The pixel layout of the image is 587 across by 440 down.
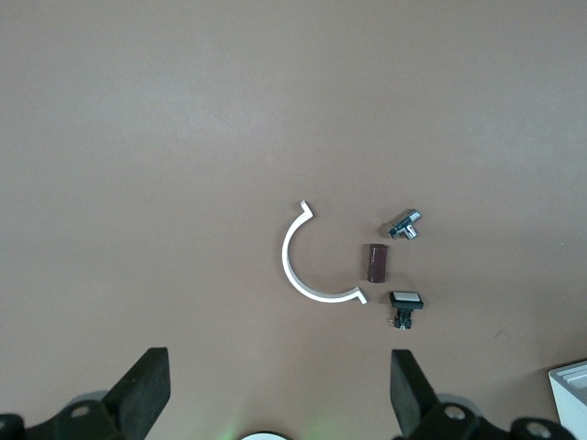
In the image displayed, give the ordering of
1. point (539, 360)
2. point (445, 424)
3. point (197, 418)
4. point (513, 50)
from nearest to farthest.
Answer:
point (445, 424), point (513, 50), point (539, 360), point (197, 418)

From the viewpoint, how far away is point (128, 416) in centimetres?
11.8

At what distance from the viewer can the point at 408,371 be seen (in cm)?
12.8

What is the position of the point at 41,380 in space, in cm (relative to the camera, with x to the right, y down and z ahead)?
(-47.9, 30.5, 71.5)

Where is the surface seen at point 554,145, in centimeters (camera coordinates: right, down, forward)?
(41.6, -11.9, 58.7)

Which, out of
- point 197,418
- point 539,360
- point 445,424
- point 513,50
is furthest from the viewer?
point 197,418

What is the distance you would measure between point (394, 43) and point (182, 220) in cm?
44.6

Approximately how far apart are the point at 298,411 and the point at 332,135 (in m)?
0.50

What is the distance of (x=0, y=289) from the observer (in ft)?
2.27

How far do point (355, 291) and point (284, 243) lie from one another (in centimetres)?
14.4

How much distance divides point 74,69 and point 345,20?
443 mm

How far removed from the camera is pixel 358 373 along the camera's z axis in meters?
0.67

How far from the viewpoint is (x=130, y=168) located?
641 millimetres

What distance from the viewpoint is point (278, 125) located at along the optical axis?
61.3 centimetres

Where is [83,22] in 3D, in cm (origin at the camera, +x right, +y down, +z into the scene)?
(-33.5, -31.4, 61.1)

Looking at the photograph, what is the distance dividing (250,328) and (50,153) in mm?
455

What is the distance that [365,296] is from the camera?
647 millimetres

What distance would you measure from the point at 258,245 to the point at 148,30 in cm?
38.6

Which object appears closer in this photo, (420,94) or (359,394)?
(420,94)

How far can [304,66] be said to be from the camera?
0.60m

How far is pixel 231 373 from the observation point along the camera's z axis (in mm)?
686

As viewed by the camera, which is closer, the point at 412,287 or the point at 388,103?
the point at 388,103

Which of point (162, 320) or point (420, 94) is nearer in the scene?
point (420, 94)
